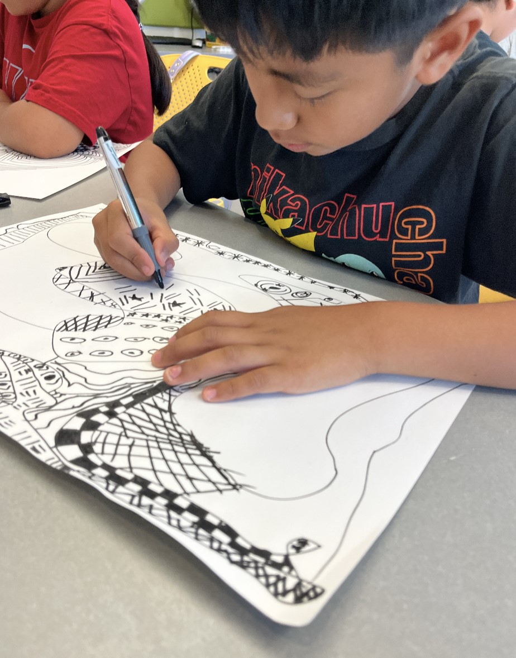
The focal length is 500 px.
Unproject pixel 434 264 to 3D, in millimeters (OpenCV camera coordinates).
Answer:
(198, -72, 558)

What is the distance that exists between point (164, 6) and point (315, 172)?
2.40m

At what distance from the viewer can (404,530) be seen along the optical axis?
274 millimetres

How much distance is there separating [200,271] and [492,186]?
31 cm

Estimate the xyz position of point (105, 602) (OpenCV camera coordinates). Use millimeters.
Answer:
(-72, 129, 234)

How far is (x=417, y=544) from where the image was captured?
10.5 inches

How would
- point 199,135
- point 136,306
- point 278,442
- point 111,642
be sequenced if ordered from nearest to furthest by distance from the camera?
point 111,642 < point 278,442 < point 136,306 < point 199,135

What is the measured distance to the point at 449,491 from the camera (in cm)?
30

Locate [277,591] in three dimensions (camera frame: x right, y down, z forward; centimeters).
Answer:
(1, 12, 23)

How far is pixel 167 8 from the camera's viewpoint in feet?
8.17

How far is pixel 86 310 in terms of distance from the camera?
1.50 ft

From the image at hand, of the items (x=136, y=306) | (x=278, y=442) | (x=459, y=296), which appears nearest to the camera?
(x=278, y=442)

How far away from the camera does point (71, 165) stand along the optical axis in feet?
2.66

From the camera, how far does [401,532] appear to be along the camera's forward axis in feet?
0.90

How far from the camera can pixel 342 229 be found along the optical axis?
0.59 m

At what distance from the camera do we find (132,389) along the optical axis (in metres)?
0.36

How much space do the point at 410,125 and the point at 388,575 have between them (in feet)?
1.51

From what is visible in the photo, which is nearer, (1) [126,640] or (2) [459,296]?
(1) [126,640]

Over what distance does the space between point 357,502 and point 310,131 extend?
32 cm

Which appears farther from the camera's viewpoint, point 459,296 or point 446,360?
point 459,296

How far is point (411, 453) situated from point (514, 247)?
276 millimetres

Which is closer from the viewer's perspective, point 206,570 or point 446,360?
point 206,570

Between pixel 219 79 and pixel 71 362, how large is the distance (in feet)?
1.78
